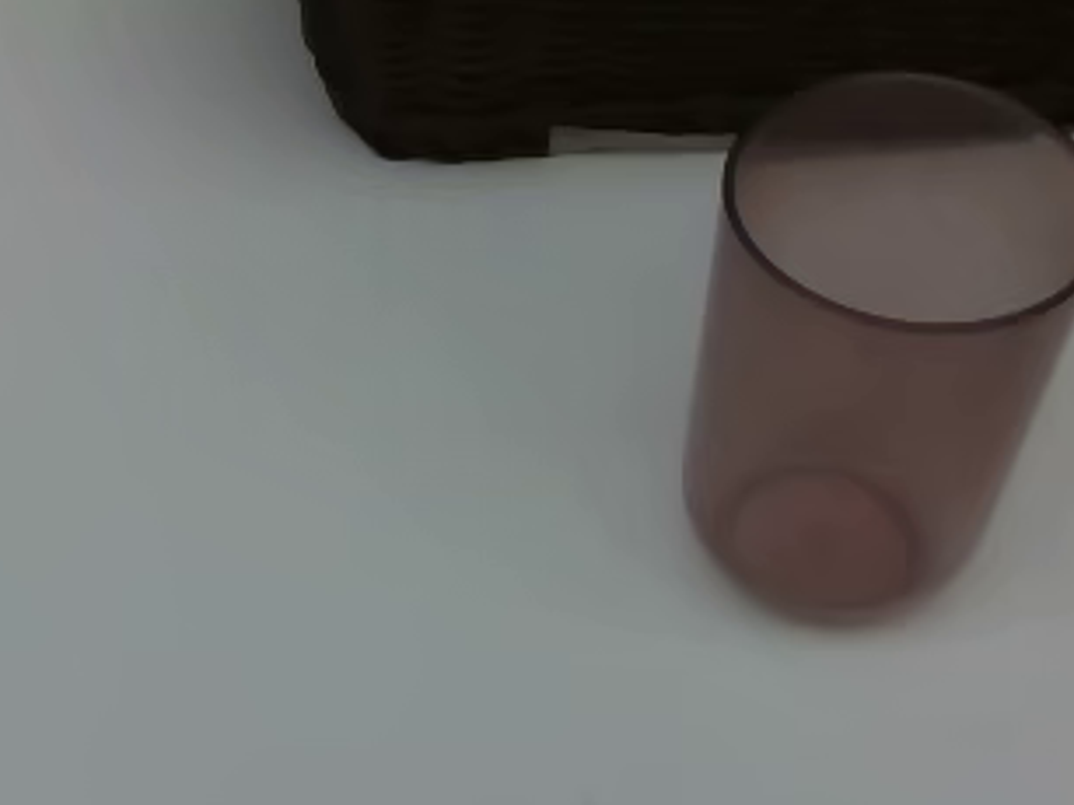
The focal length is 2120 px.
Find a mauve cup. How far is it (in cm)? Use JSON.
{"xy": [893, 348], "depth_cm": 37.5}
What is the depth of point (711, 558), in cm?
46.3
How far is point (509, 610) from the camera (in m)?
0.455
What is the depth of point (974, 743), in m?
0.431
